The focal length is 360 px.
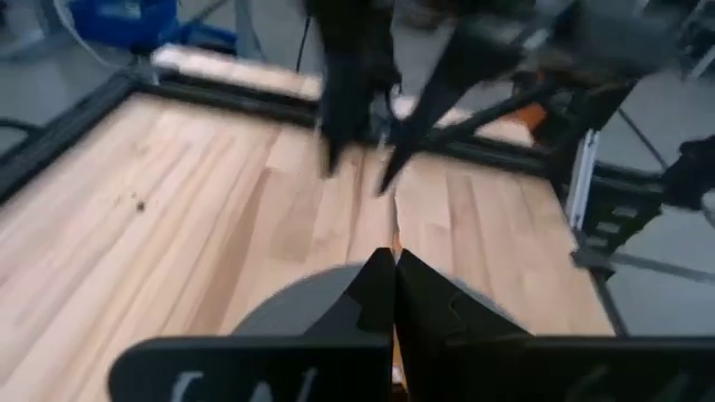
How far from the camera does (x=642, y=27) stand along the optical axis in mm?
135

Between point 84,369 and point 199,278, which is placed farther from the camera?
point 199,278

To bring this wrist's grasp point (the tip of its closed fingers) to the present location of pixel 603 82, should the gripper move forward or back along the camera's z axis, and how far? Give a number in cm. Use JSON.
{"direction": "forward", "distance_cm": 5.0}

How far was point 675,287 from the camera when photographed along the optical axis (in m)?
1.688

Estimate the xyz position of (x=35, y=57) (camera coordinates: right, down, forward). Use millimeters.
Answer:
(-1906, -863, 2101)

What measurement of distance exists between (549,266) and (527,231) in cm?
6.2

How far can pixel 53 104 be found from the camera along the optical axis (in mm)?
1841

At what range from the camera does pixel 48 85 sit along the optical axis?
193.9 cm

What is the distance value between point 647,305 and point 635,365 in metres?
2.020

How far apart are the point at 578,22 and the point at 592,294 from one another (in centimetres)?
44.6

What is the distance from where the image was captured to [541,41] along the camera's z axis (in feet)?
0.479

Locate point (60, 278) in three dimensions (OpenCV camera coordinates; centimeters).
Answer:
(-29.7, 7.3, 35.5)

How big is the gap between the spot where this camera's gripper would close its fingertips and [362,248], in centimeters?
34.6

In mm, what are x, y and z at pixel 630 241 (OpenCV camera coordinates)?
(530, 73, 702)

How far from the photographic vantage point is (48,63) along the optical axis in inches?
82.26

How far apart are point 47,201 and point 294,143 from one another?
0.320 metres

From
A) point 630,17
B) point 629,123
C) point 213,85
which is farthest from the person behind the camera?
point 629,123

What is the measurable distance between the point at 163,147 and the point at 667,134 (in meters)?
3.732

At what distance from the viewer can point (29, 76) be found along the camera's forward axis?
196.2cm

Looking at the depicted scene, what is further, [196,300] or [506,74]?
[196,300]

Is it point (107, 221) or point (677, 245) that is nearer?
point (107, 221)

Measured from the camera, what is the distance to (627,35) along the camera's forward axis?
13.4 centimetres

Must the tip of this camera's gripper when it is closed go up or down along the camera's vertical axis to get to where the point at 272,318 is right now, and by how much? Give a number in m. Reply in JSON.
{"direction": "down", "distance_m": 0.096}

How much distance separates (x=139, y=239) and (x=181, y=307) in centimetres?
10.4

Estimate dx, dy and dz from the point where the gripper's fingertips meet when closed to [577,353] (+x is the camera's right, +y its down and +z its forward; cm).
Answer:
(1.1, -0.5, -7.5)

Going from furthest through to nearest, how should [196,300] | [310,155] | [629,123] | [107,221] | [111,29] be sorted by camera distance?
[629,123], [111,29], [310,155], [107,221], [196,300]

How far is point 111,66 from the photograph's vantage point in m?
2.185
